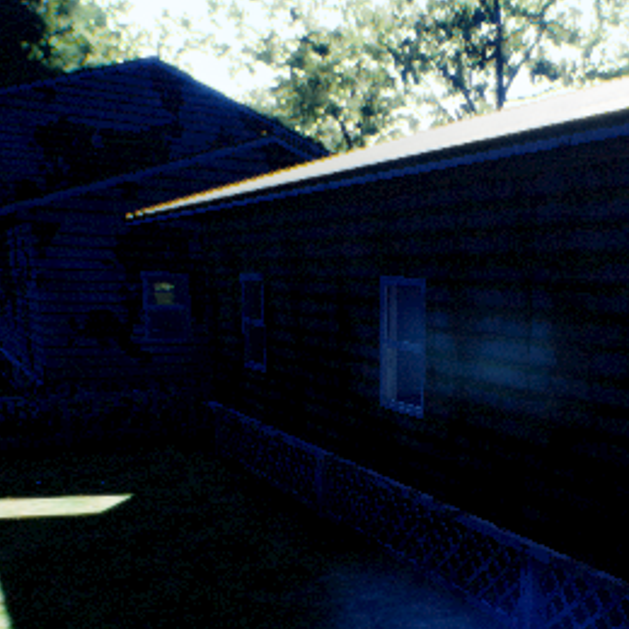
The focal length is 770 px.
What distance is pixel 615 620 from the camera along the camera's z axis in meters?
7.45

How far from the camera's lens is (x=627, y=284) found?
6021mm

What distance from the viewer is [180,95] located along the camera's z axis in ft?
97.3

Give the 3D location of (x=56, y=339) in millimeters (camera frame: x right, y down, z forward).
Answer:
(-5313, 733, 18462)

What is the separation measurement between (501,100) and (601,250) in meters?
39.1

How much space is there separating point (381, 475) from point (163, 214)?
6074 millimetres

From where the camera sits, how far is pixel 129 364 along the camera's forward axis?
19.1 meters

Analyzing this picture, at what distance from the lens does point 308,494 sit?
12.3 meters

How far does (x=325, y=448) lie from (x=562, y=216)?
5.81m

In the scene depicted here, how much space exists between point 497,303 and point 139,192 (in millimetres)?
12912

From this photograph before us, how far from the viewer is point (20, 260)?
20.5 metres

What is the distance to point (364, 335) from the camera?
10224mm

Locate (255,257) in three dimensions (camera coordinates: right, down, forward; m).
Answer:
(-0.83, -0.83, 13.70)

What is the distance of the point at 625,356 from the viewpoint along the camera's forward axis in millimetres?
6011

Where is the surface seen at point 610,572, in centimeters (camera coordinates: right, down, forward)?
(254, 217, 606)

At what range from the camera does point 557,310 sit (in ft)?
22.3

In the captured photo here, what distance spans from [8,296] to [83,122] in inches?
282
